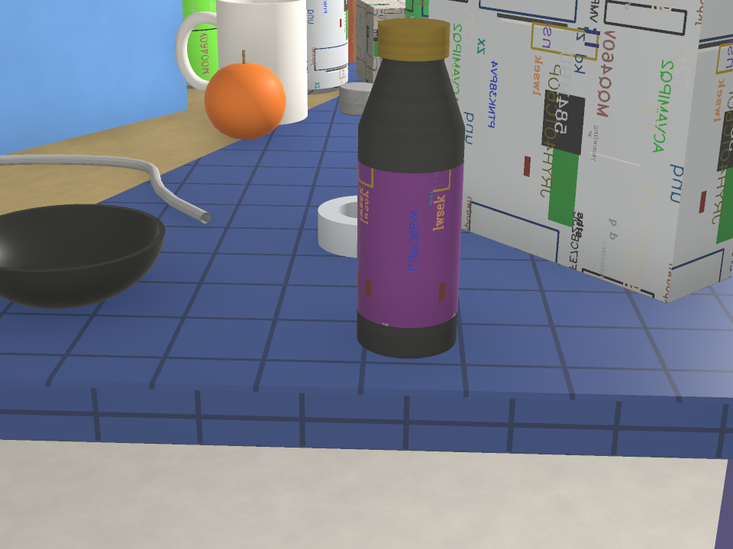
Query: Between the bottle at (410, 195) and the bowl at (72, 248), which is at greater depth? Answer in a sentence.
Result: Between the bottle at (410, 195) and the bowl at (72, 248), the object deeper in the scene is the bowl.
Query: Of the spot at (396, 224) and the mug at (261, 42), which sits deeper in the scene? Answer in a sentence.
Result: Between the spot at (396, 224) and the mug at (261, 42), the one lying at greater depth is the mug at (261, 42).
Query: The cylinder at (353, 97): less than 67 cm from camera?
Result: No
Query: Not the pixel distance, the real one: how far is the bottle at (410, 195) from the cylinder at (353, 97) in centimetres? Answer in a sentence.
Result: The cylinder at (353, 97) lies at a distance from the bottle at (410, 195) of about 46.8 cm.
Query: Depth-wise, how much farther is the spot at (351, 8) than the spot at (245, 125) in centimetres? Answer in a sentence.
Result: How much farther the spot at (351, 8) is than the spot at (245, 125) from the camera: 347.0 cm.
